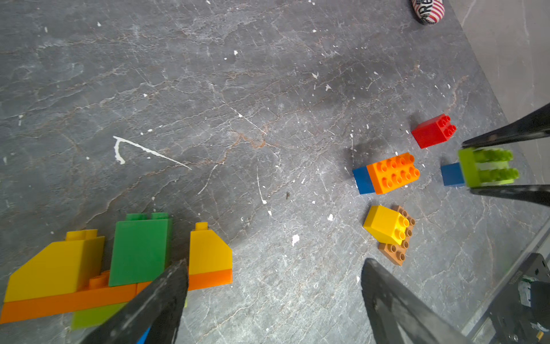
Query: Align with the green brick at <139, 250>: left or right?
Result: Left.
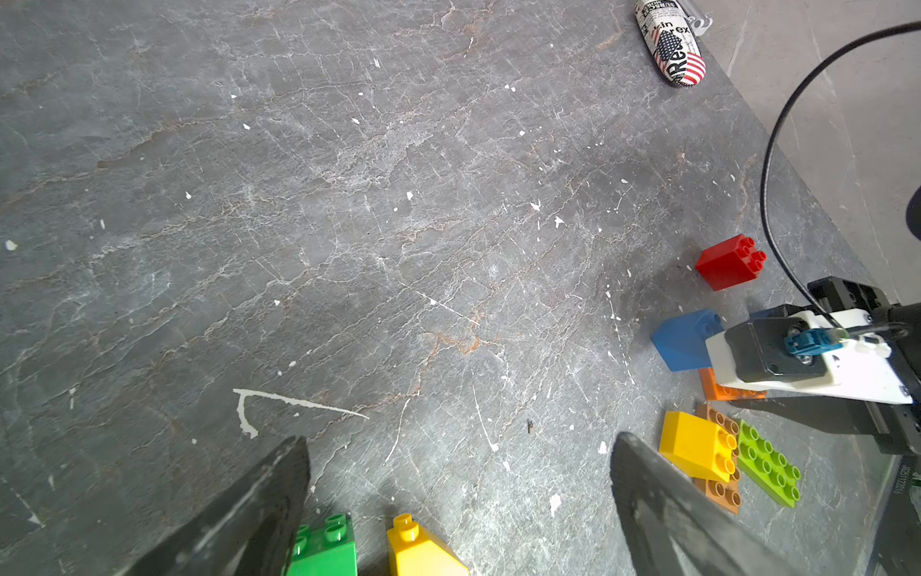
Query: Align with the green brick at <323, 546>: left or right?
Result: Left.
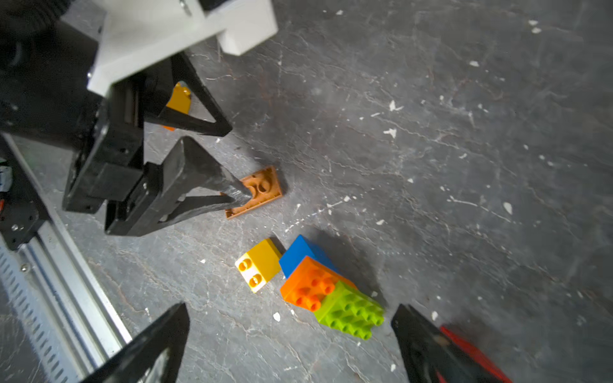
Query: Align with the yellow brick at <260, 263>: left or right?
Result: Left.
